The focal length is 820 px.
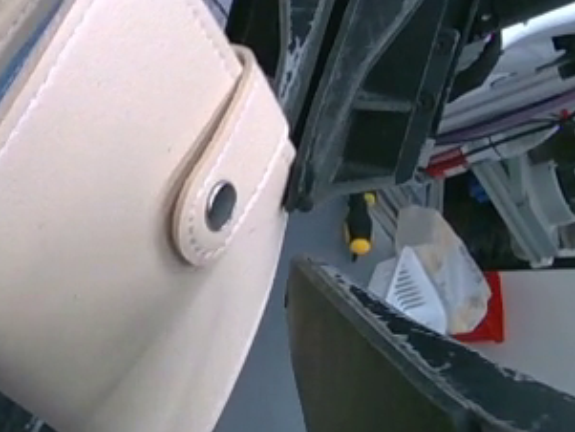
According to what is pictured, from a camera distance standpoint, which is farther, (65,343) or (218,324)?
(218,324)

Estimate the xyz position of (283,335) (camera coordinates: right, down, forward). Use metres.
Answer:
(-0.007, 0.108, 0.779)

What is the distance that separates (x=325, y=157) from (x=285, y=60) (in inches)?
1.13

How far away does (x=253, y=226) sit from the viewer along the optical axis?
0.174 m

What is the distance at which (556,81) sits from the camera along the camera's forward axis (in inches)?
32.65

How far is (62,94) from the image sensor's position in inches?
4.71

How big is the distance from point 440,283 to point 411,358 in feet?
3.107

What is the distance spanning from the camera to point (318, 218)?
0.916 metres

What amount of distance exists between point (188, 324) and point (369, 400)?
66mm

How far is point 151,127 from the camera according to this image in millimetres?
139

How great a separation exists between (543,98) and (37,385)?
2.523 feet

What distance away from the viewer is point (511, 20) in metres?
0.335

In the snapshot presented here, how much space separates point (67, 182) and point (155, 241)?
2.6cm

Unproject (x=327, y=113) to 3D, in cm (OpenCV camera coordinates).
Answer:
(0.9, -2.4, 19.6)

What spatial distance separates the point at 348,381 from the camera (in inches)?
4.41

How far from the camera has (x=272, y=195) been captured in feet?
0.586

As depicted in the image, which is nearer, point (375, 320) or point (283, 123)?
point (375, 320)

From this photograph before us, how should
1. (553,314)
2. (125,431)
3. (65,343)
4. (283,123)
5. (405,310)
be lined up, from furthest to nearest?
(553,314), (405,310), (283,123), (125,431), (65,343)

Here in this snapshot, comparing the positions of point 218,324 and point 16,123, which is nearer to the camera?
point 16,123

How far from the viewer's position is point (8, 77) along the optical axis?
12.3cm

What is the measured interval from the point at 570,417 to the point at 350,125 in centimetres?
17.4

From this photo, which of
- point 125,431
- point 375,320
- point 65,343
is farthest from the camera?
point 125,431

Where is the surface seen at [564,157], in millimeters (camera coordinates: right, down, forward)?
(460, -104, 1517)
